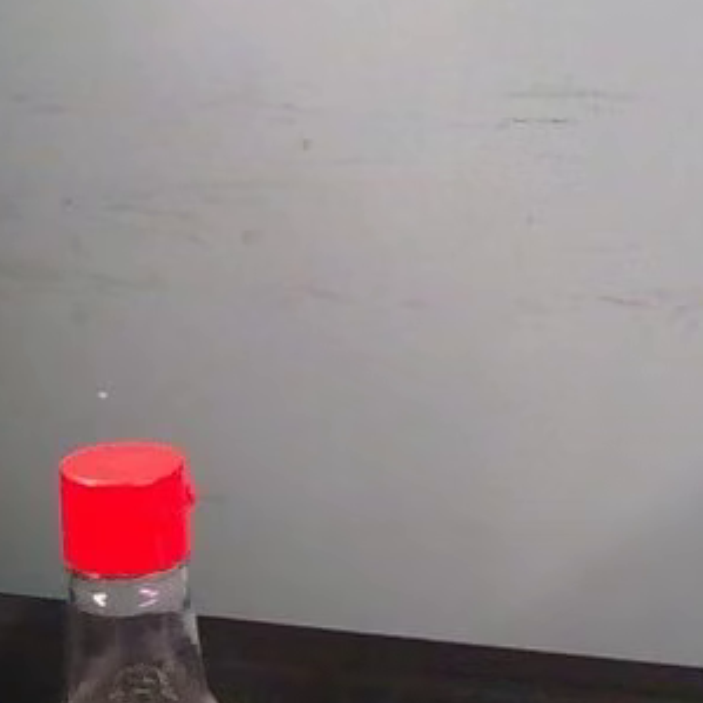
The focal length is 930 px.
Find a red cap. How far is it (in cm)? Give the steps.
Pixel: (125, 490)
Edge pixels: (62, 509), (189, 509)
Apparent size = 189 - 62 = 127 px
Real size ≈ 2.8 cm
Depth = focal length · real size / apparent size = 930 · 2.8 / 127 = 20.5 cm
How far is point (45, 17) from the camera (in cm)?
71.8
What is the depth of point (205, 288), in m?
0.763
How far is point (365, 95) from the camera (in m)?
0.690
